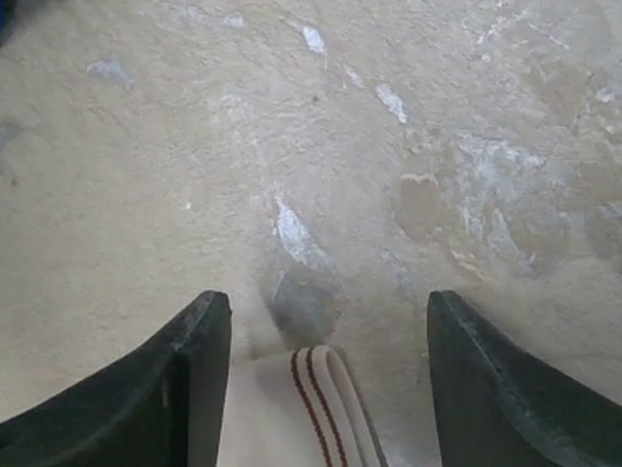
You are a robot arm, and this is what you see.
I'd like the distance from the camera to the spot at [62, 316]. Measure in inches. Somewhere near 7.3 in.
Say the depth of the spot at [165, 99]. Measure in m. 0.170 m or so.
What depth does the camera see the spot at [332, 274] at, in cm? Depth: 16.0 cm.
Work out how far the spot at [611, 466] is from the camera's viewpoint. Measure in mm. Estimated at 60 mm.
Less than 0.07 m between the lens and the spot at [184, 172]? No.
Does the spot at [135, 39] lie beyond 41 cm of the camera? No.
